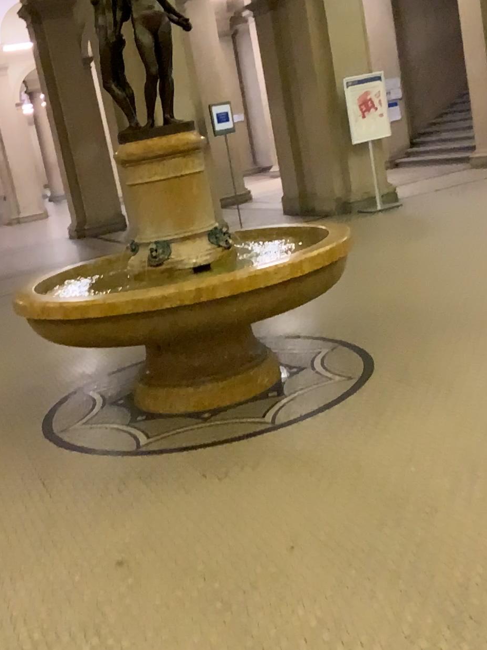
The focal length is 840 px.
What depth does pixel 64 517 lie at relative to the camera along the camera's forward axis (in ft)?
11.7

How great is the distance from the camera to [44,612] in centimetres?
283

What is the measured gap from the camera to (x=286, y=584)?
2.76m

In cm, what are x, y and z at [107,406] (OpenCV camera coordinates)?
(-78, 46, 480)

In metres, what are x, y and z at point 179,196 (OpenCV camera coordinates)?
(-0.35, -0.70, 4.57)

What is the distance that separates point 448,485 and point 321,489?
0.50 meters

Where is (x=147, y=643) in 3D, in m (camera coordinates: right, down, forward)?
(-0.29, 0.96, 2.56)

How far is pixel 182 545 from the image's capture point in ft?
10.3

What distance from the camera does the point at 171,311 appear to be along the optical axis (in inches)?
155

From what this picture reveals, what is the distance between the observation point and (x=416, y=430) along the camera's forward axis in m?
3.83

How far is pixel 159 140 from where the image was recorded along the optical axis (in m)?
4.50

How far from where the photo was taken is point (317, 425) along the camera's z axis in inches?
162

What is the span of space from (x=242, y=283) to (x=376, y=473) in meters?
1.14

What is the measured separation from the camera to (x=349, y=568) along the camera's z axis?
279cm
